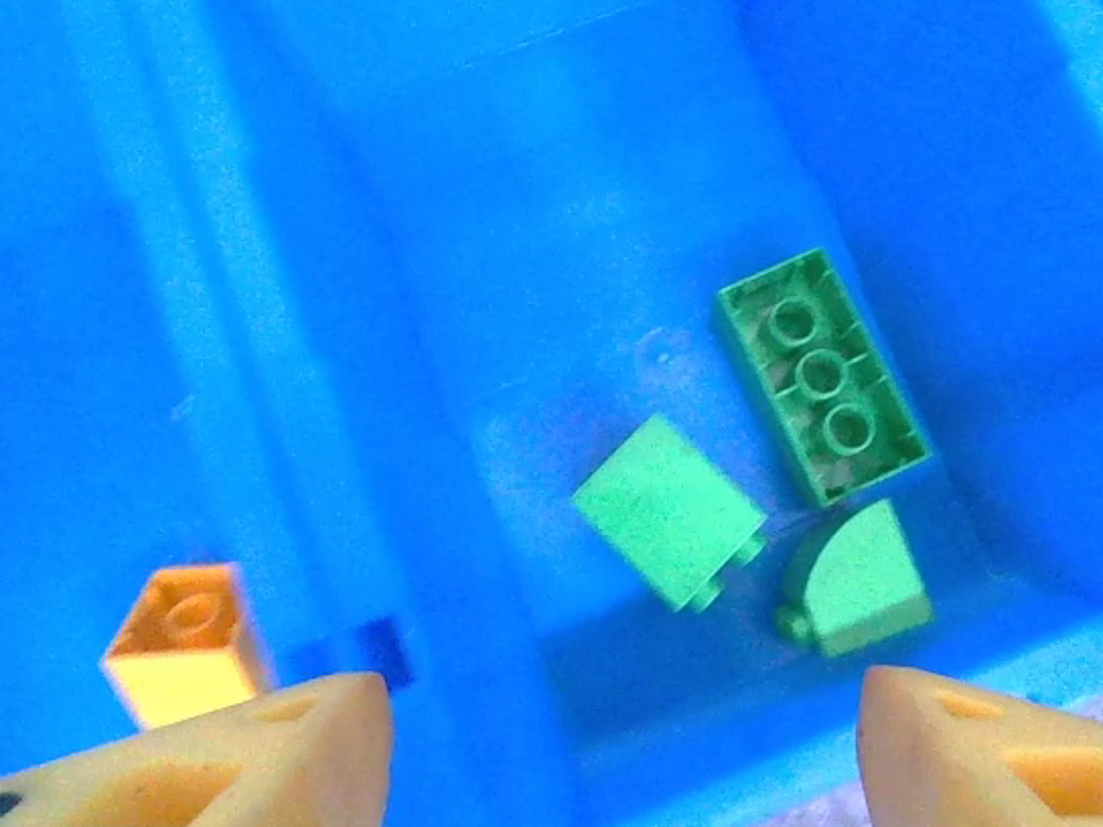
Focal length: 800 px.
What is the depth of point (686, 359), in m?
0.23
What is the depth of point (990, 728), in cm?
7.3
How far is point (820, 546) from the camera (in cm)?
20.1
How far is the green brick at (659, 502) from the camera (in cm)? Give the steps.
Physical size ~ 3.8 cm
Opposite edges: (612, 455), (723, 565)
Apparent size = sqrt((723 - 612)**2 + (565 - 455)**2) = 156 px
Depth = focal length * physical size / apparent size = 800 * 3.8 / 156 = 19.5 cm
